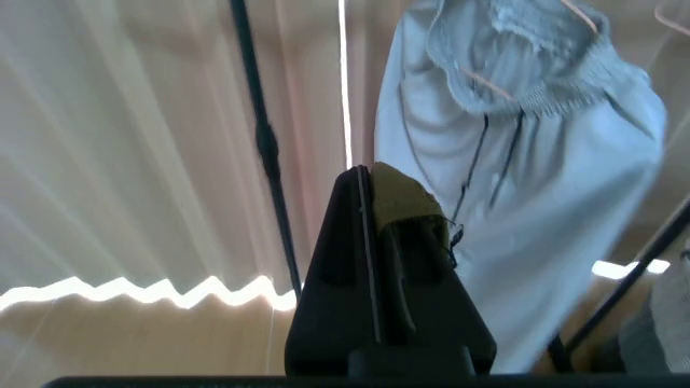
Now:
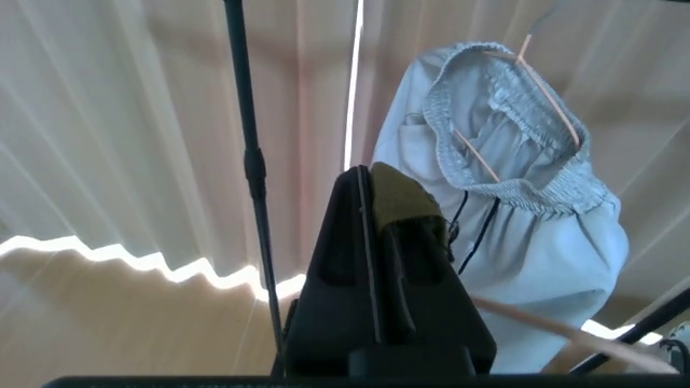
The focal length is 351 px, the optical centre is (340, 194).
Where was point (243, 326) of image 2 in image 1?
[265, 337]
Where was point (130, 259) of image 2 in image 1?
[136, 291]
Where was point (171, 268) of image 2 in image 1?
[181, 293]
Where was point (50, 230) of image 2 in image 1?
[47, 275]
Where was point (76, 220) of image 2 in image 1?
[73, 259]
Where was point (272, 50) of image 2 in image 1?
[256, 32]
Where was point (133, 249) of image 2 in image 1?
[137, 280]
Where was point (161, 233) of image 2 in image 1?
[164, 257]
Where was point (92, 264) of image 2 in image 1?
[96, 305]
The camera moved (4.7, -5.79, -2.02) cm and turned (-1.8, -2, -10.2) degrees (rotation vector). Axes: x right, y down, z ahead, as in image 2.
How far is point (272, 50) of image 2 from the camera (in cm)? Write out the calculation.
Match in image 1: (256, 32)
Lens distortion: small
With the camera's turn undone = (256, 32) rotated by (1.8, 2, 10.2) degrees = (299, 8)
Shift in y = 8 - 50 = -42 px
Pixels from centre = 8 - 194 = -186 px
Depth = (focal length * move down - pixels from centre * move ahead) / shift = (351 * (-5.79) - (-186) * (-2.02)) / (-42) = (-2032.29 - 375.72) / (-42) = -2408.01 / (-42) = 57.3 cm
